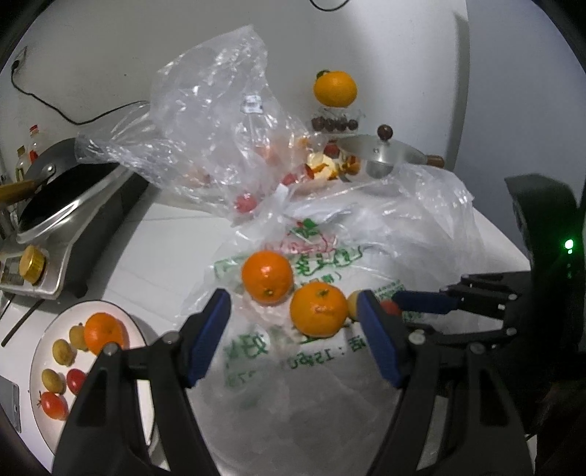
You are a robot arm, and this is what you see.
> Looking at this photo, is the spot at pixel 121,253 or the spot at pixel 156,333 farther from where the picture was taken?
spot at pixel 121,253
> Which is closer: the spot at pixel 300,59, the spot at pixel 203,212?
spot at pixel 203,212
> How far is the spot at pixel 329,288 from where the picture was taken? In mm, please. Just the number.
163
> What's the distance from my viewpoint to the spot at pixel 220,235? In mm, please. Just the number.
275
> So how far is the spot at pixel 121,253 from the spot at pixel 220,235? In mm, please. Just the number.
152
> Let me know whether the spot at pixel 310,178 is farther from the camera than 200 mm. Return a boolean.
true
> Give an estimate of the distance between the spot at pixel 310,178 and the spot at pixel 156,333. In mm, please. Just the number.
290
